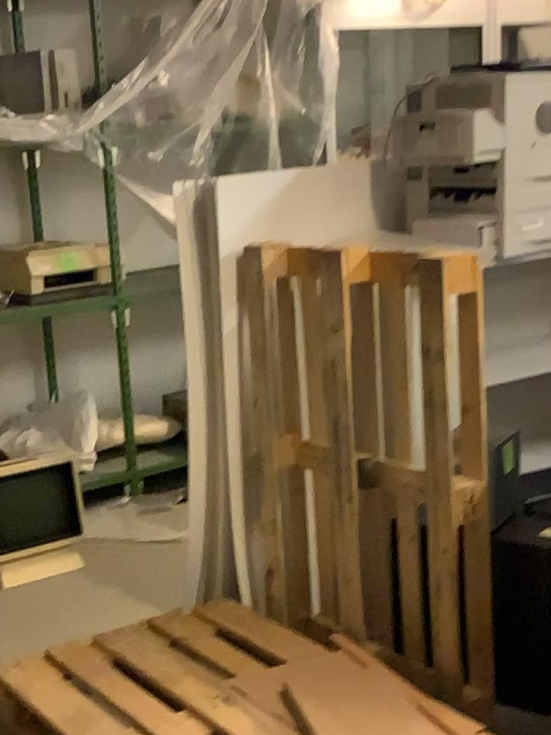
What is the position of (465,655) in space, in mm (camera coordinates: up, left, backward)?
(-726, -477, -3142)

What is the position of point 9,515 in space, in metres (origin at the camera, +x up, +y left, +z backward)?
(-0.53, 0.96, -4.39)

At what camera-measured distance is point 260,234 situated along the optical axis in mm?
3663

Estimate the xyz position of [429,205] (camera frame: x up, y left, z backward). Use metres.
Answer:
(0.47, -0.44, -3.67)

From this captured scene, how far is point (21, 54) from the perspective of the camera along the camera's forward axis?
4952 mm

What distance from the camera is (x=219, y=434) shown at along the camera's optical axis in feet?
12.2

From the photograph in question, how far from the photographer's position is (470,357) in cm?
305

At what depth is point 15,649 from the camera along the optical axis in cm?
373

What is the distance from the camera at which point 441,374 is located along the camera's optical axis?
310 centimetres

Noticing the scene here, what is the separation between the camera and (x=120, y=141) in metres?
4.73

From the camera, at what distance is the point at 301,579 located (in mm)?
3614

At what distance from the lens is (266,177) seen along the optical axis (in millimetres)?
3729
